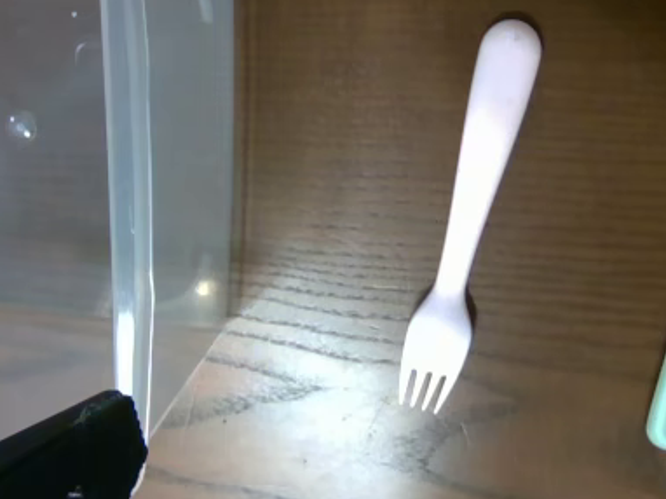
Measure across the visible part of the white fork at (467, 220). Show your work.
True size ≈ 15.7 cm
Opposite edges: (421, 407), (517, 21)
Size in pixels = √((517 − 421)² + (407 − 21)²) = 398 px
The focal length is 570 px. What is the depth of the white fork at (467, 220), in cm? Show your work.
Depth = focal length × true size / size in pixels = 570 × 15.7 / 398 = 22.5 cm
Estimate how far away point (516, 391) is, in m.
0.237
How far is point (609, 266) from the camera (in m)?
0.221
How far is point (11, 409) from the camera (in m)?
0.256
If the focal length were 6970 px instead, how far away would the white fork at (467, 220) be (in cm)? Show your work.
Depth = focal length × true size / size in pixels = 6970 × 15.7 / 398 = 274.9 cm
